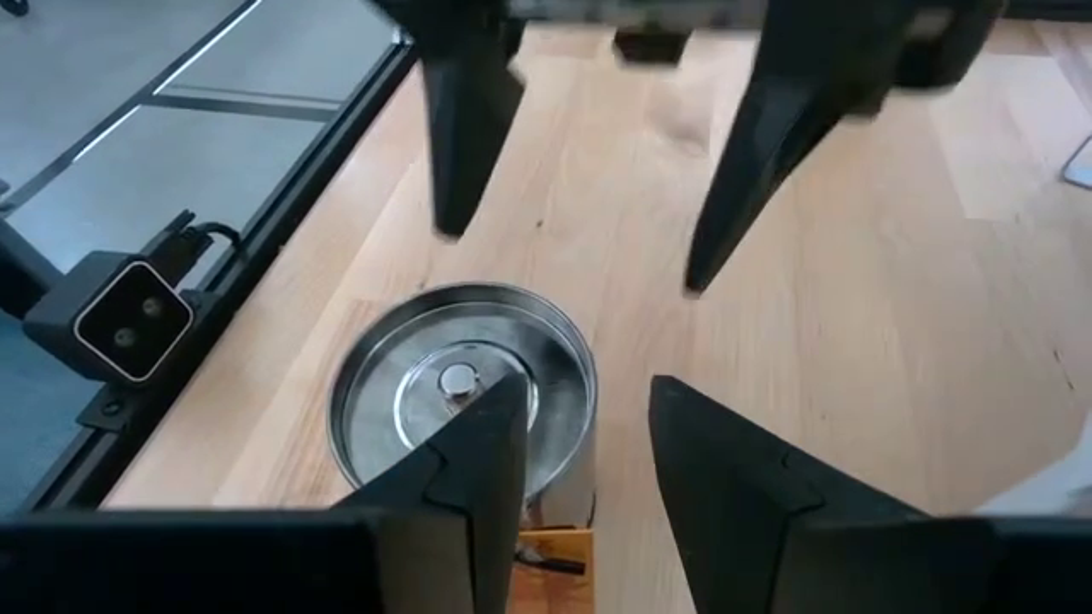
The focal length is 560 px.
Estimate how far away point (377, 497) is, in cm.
6.1
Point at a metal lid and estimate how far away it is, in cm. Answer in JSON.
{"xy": [471, 333], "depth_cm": 16.0}
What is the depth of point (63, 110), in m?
1.930
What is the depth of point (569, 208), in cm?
32.5
